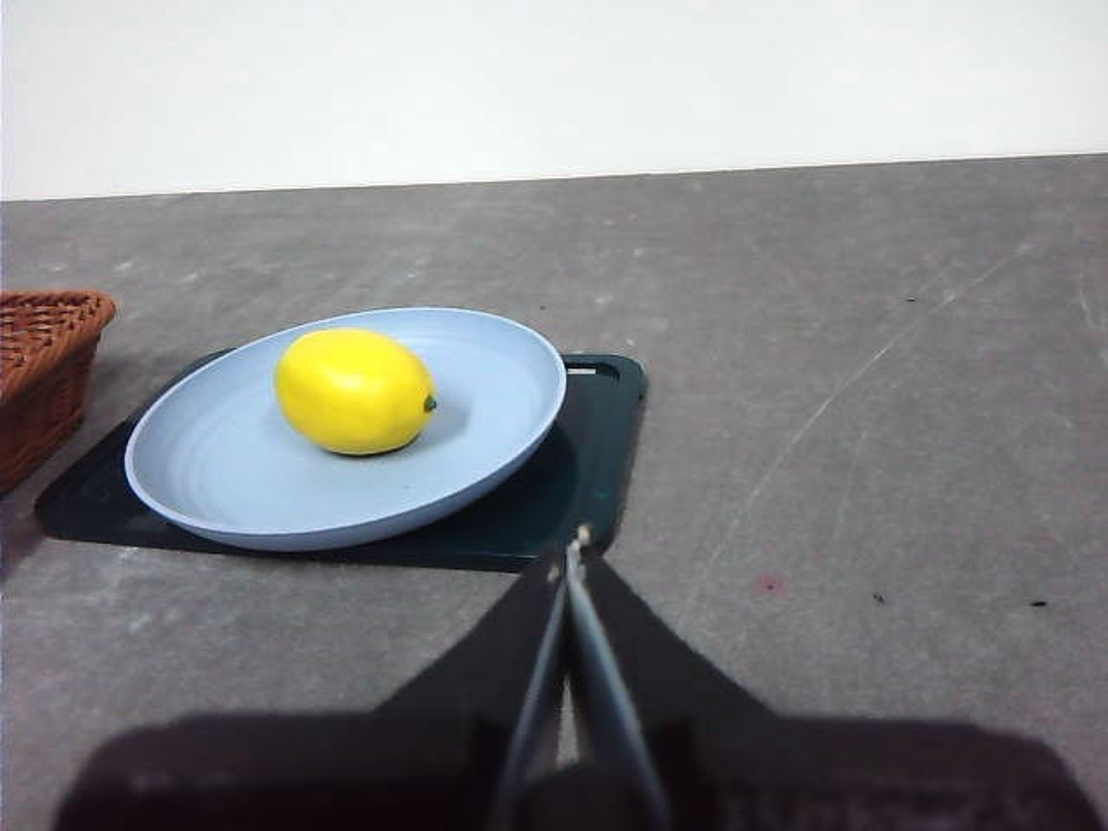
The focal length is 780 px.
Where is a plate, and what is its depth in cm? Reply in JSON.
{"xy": [213, 459], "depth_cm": 37.2}
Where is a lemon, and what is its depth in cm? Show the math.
Position in the image: (355, 390)
Opposite edges: (276, 392), (433, 392)
Apparent size = 433 - 276 = 157 px
Physical size: about 7.1 cm
Distance = focal length * physical size / apparent size = 780 * 7.1 / 157 = 35.3 cm
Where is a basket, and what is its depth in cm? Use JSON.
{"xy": [37, 428], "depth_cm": 38.4}
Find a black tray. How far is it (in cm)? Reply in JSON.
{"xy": [572, 483], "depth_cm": 34.1}
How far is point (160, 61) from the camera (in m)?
0.76
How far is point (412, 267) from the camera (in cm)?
59.5
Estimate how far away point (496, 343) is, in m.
0.42
